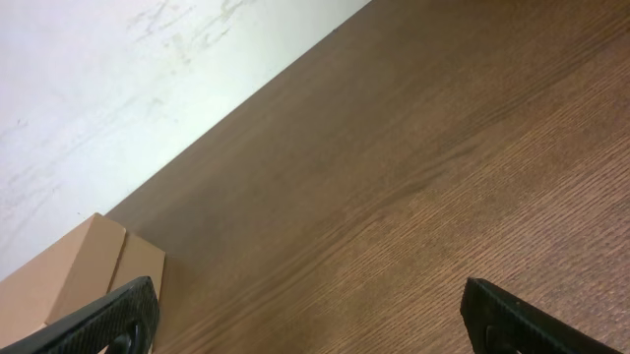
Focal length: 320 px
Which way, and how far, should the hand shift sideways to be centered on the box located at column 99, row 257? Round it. left 9 inches
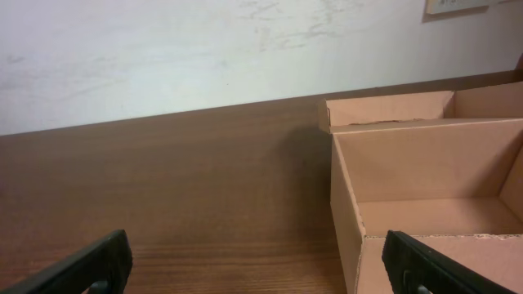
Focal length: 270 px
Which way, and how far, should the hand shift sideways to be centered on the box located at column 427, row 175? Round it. right 7 inches
